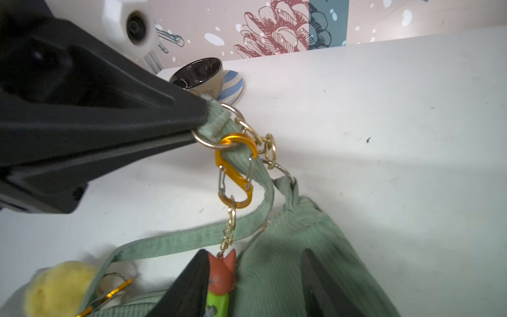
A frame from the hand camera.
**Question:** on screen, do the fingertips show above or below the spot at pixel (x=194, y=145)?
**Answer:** In the shot, the fingertips are below the spot at pixel (x=194, y=145).

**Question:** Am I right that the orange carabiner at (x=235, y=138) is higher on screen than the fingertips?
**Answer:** Yes.

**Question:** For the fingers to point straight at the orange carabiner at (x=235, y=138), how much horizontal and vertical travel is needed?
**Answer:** I'd say 11 mm left and 54 mm up.

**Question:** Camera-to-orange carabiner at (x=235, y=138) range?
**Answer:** 93 mm or so.

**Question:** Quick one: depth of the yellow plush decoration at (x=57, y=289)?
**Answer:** It's 164 mm away.

